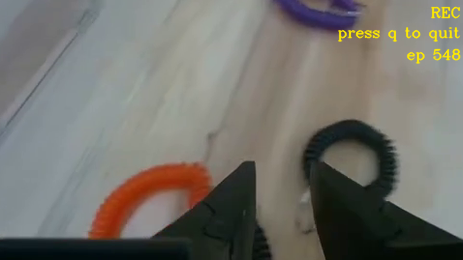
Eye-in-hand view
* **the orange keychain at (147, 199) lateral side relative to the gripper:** left
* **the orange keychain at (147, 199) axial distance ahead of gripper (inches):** 1
